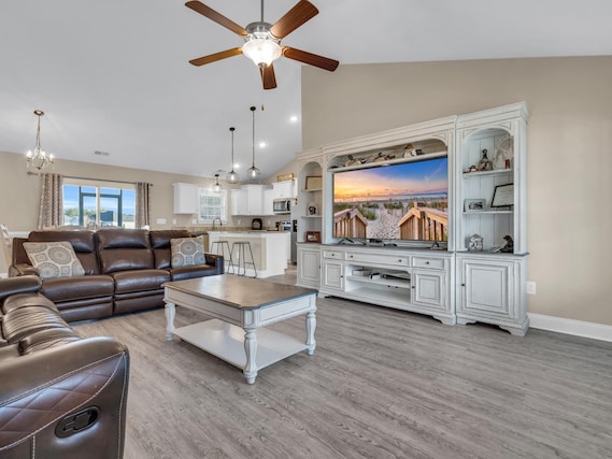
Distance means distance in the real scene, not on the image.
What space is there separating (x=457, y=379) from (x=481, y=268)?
1.45m

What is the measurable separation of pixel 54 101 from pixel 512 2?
19.0ft

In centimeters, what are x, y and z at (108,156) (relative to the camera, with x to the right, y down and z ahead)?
(-410, -152, 662)

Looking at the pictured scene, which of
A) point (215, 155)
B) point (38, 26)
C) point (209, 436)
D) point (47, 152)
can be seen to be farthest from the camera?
point (215, 155)

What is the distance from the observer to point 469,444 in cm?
153

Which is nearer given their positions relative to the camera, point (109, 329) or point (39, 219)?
point (109, 329)

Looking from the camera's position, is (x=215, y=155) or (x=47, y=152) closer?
(x=47, y=152)

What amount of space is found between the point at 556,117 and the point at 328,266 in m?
3.04

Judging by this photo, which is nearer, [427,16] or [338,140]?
[427,16]

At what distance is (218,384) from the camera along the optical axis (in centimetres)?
212

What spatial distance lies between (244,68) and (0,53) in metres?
2.86

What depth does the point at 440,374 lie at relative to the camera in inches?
87.9

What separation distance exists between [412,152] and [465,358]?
2456mm

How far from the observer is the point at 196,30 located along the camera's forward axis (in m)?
3.75

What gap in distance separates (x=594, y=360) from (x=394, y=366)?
159cm

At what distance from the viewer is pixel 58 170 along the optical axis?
6.36 meters

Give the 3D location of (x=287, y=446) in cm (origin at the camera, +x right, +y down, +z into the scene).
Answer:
(-9, 105, 153)

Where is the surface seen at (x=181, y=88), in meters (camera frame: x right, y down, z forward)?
(-1.92, -2.18, 4.92)

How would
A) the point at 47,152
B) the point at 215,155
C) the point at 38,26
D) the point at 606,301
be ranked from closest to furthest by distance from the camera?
the point at 606,301, the point at 38,26, the point at 47,152, the point at 215,155

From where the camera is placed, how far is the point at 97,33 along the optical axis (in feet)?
12.0

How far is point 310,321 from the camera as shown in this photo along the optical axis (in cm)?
253

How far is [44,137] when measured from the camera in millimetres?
5653

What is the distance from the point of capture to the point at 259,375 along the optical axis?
2.23 meters
